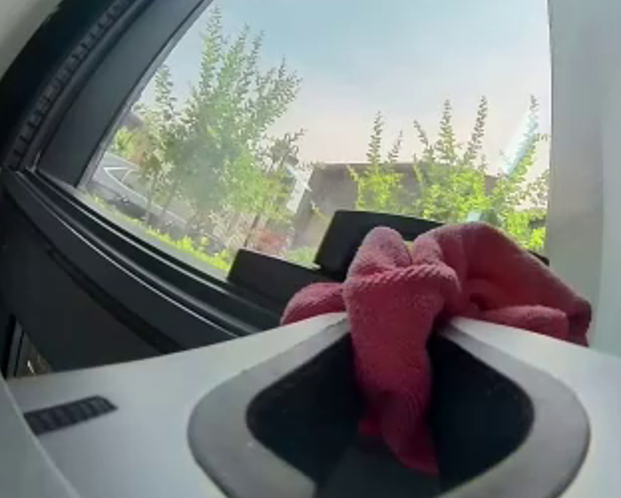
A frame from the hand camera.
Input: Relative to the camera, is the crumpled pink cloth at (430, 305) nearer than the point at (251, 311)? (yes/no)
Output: Yes
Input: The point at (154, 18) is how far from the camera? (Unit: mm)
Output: About 300 millimeters
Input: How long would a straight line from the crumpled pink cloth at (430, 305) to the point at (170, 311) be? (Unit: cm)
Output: About 11.3 centimeters
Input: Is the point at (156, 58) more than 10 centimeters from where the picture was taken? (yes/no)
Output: Yes
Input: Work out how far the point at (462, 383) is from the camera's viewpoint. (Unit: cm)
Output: About 7.9 centimeters
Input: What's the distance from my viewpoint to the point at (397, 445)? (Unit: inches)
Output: About 3.7 inches
